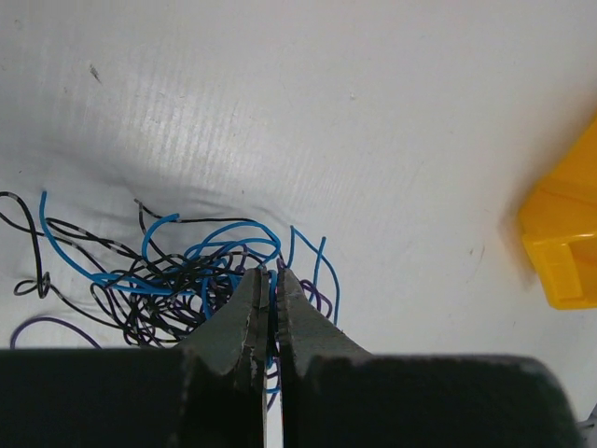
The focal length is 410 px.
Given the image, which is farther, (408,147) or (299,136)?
(408,147)

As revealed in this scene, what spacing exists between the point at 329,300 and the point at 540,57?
0.238 metres

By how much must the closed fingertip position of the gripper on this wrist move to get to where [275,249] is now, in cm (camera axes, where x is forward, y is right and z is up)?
(8.5, -0.4, 0.4)

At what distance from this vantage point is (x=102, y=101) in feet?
0.543

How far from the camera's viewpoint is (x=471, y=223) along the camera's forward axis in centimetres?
32.8

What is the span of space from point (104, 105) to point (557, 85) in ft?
1.097

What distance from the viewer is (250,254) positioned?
225 mm

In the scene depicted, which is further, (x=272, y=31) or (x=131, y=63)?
(x=272, y=31)

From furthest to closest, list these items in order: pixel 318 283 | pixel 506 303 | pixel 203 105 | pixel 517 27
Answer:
pixel 506 303 > pixel 517 27 > pixel 318 283 > pixel 203 105

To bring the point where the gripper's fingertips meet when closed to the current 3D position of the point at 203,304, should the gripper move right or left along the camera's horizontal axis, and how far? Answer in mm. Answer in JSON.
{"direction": "left", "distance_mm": 36}

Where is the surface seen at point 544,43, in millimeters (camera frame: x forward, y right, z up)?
(304, 180, 132)

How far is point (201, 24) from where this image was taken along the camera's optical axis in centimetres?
17.7

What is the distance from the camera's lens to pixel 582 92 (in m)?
0.350

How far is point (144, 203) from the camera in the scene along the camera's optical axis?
0.188 metres

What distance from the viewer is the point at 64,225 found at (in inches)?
6.79

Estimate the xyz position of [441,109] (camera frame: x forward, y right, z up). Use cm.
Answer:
(27.0, 9.3, 7.5)

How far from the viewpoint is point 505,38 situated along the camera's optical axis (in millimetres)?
280

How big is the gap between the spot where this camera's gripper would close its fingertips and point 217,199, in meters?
0.073

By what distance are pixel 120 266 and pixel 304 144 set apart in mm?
115

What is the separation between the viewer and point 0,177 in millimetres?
155

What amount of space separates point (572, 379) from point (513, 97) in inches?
18.24

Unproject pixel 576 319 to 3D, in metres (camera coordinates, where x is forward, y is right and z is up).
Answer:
(0.508, 0.340, -0.117)

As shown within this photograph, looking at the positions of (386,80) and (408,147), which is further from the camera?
(408,147)

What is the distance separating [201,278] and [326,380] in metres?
0.174

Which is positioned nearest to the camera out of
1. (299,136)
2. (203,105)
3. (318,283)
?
(203,105)

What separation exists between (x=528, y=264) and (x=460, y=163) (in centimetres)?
16.8

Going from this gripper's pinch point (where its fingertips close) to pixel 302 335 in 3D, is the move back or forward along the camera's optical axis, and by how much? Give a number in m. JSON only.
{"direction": "back", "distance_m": 0.065}
